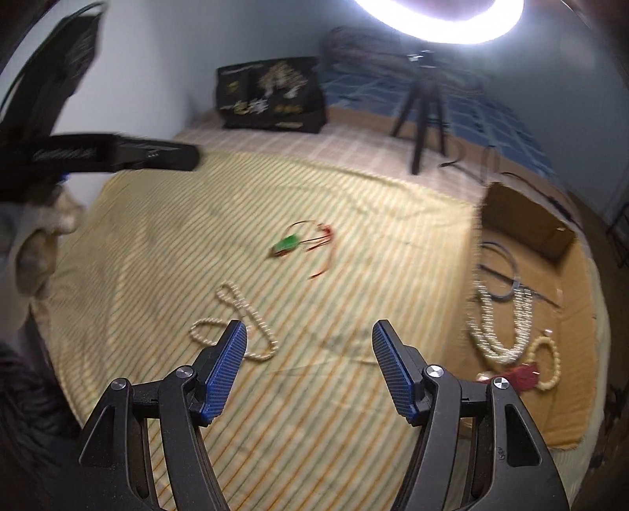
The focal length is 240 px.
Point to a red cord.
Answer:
(329, 234)

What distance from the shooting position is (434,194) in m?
0.287

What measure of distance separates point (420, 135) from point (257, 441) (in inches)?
16.60

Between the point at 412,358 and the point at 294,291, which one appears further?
the point at 294,291

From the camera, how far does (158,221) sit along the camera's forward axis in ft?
0.958

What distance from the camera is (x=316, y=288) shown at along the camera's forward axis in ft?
0.721

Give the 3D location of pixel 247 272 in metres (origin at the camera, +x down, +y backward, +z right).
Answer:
(0.011, -0.235, -0.062)

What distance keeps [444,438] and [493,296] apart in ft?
0.696

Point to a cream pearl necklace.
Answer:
[243, 313]

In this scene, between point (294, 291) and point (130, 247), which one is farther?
point (130, 247)

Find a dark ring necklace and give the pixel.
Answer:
[507,271]

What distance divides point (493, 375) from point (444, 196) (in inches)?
9.24

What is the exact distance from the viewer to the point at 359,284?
220mm

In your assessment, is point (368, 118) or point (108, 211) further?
point (368, 118)

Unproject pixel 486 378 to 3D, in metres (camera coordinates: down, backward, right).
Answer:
(0.100, -0.147, 0.152)

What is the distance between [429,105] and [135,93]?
1.886 ft

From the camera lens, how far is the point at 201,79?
0.459 meters

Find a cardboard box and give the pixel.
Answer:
(550,236)

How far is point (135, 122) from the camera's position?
365 millimetres

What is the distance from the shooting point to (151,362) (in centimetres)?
18.3

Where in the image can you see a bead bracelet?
(548, 362)

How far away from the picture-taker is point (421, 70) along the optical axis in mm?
243
